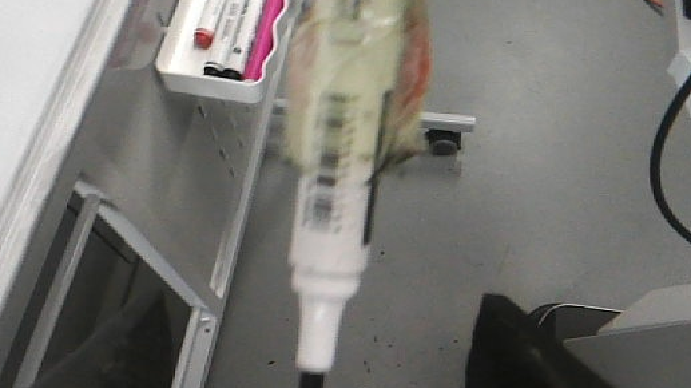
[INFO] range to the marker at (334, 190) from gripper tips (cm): 2.6
